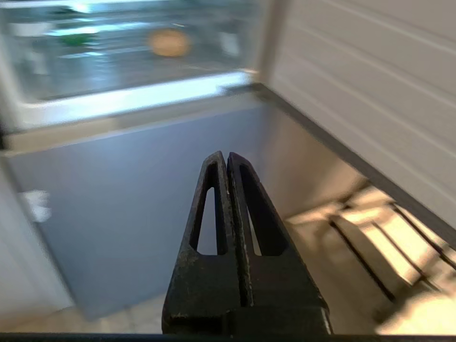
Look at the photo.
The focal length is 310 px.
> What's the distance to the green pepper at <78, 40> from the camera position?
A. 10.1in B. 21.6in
B
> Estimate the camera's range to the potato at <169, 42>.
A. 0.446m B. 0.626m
B
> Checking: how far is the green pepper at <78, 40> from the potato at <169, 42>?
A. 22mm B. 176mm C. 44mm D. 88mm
B
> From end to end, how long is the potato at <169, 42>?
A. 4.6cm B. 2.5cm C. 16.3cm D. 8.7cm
D
